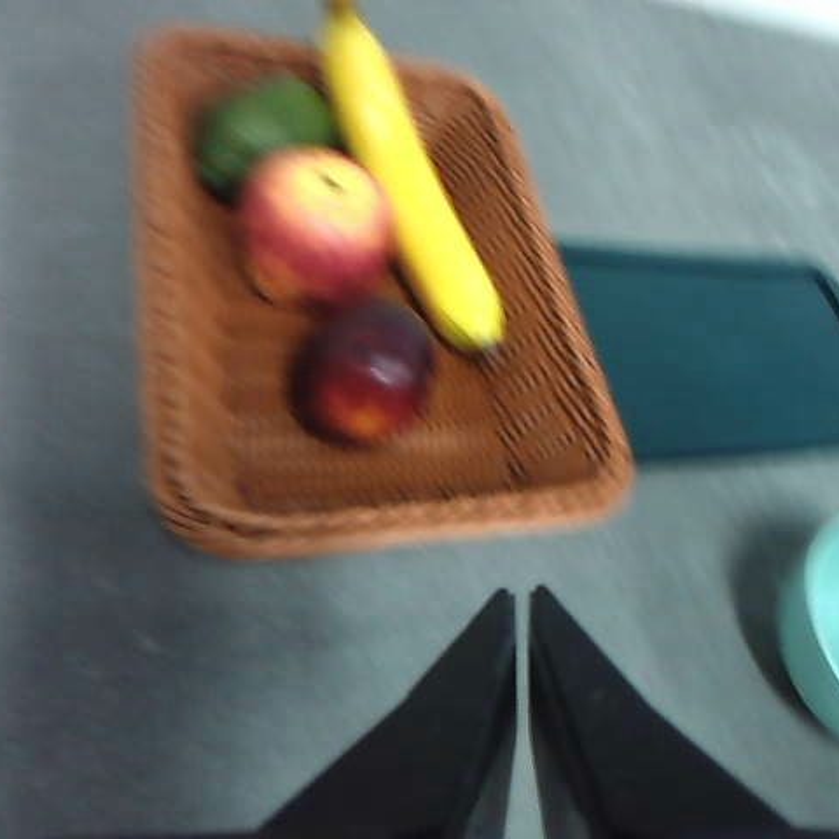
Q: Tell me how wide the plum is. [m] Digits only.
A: 0.064
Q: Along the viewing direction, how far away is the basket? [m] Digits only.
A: 0.272
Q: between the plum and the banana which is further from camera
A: banana
